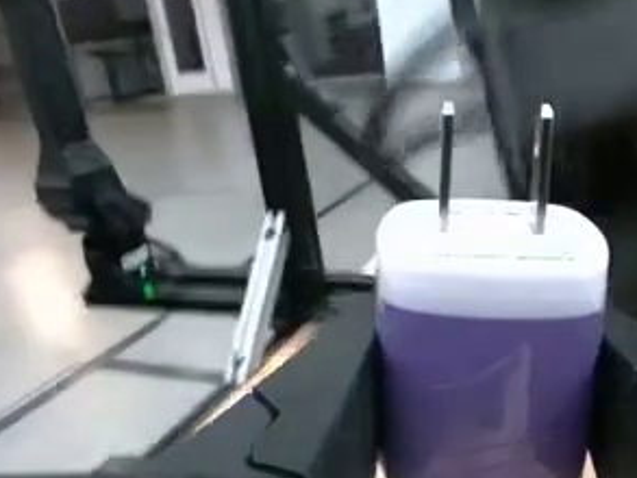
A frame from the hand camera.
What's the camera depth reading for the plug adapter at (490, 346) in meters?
0.086
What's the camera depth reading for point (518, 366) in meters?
0.086
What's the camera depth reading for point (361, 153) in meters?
0.582
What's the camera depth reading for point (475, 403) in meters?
0.088
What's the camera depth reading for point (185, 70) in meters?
4.912
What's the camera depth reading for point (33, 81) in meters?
0.674
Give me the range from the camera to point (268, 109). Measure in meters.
0.604
